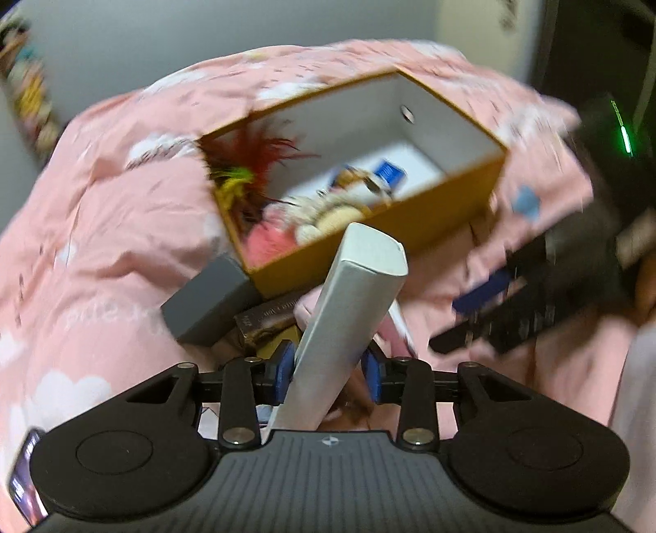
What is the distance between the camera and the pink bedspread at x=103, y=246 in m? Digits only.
0.228
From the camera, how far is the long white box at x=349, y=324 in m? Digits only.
0.114
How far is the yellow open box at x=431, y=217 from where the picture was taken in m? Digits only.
0.305
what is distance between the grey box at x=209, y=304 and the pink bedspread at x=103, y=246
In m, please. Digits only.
0.129
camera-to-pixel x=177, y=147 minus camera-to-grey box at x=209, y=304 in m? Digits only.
0.267
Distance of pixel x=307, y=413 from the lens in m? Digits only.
0.138
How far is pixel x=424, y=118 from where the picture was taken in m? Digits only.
0.387
